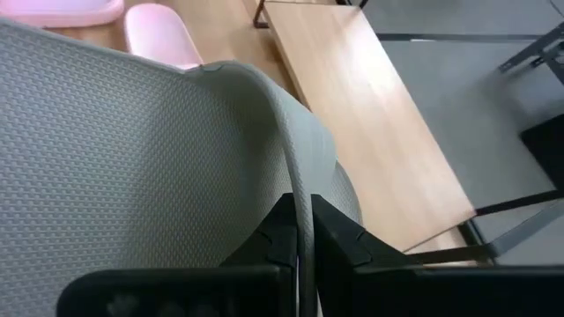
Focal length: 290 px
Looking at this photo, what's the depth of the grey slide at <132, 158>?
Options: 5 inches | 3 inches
5 inches
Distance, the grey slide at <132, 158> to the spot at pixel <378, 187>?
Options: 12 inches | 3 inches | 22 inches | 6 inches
12 inches
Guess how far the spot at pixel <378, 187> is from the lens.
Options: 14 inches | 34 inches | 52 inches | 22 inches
14 inches
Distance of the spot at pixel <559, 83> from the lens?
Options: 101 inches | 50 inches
101 inches
